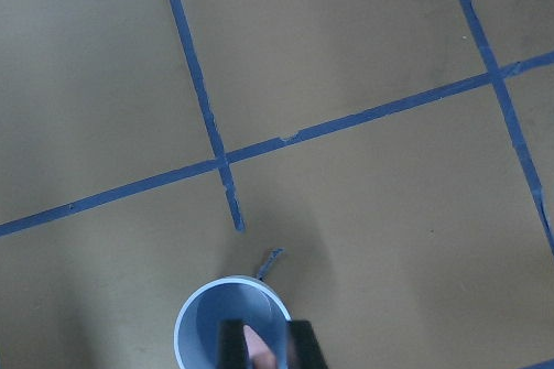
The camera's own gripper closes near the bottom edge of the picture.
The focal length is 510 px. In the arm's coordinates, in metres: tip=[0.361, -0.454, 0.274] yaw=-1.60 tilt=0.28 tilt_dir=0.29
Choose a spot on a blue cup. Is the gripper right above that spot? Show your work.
Blue cup: at (243, 299)
Spot straight below the gripper: (270, 301)
Gap right in the picture ≈ -0.022 m
Gap up in the picture ≈ -0.004 m
Picture right, in the arm's axes = (cos(yaw), sin(yaw)) = (cos(-1.60), sin(-1.60)) = (-0.029, -1.000)
Picture up, in the arm's axes = (-sin(yaw), cos(yaw)) = (1.000, -0.029)
Move = gap right × picture right + gap up × picture up = -0.022 × (-0.029, -1.000) + (-0.004) × (1.000, -0.029) = (-0.003, 0.022) m
New position = tip + move = (0.361, -0.454) + (-0.003, 0.022) = (0.358, -0.432) m
Length of the move = √((-0.003)² + 0.022²) = 0.022 m
Lined up (within 0.02 m)? 0.022 ≥ 0.02, so no
